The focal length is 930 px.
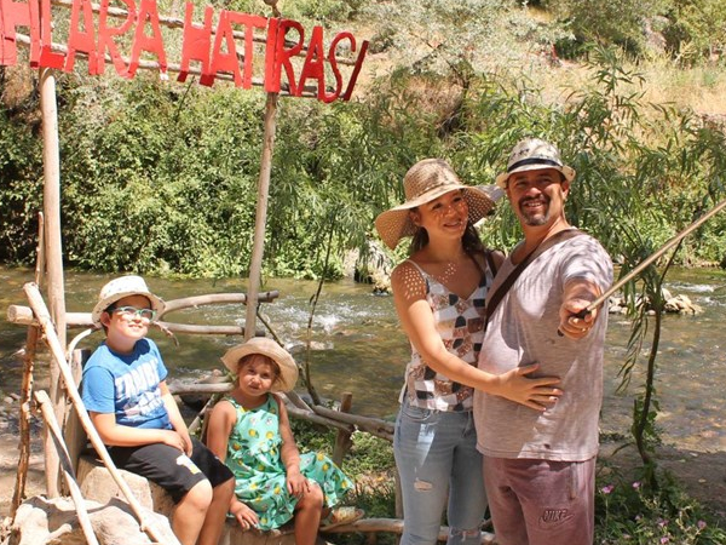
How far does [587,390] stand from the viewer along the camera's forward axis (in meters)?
2.82

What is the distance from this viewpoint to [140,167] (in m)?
15.8

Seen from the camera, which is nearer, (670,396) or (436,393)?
(436,393)

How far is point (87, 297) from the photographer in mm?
13066

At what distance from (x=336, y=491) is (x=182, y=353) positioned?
6161 millimetres

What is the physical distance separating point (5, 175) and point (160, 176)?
8.12ft

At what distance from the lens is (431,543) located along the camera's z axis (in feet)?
10.6

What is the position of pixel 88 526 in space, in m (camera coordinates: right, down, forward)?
(-0.89, 0.82, 3.07)

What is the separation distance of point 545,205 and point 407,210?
1.58 feet

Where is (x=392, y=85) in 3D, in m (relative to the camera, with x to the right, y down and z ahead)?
(0.22, -1.34, 6.72)

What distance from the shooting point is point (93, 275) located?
14.7m

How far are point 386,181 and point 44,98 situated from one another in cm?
269

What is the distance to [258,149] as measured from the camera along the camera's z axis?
1445 centimetres

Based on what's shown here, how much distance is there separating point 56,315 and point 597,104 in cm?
286

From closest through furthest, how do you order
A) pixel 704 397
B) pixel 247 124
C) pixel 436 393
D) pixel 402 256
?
pixel 436 393, pixel 704 397, pixel 402 256, pixel 247 124

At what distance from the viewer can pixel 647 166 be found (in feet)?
16.5

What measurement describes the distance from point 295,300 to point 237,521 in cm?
879

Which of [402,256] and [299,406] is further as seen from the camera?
[402,256]

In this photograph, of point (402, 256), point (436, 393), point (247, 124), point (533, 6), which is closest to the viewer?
point (436, 393)

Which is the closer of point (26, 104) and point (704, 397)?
point (704, 397)

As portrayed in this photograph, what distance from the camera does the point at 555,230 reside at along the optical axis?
9.64 feet

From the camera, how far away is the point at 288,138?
21.7 ft

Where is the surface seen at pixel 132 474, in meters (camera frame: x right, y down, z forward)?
(-0.89, 0.78, 3.65)
